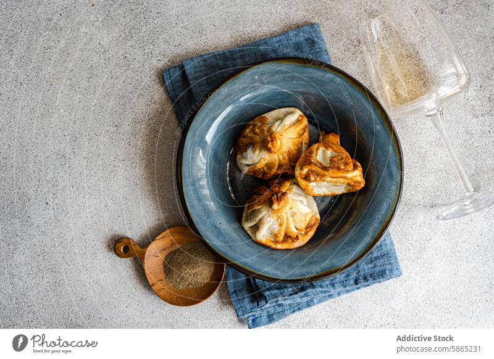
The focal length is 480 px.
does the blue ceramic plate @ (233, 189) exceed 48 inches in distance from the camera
no
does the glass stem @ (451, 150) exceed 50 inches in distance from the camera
no
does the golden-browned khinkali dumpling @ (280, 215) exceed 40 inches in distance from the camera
no
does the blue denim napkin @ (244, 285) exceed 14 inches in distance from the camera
yes
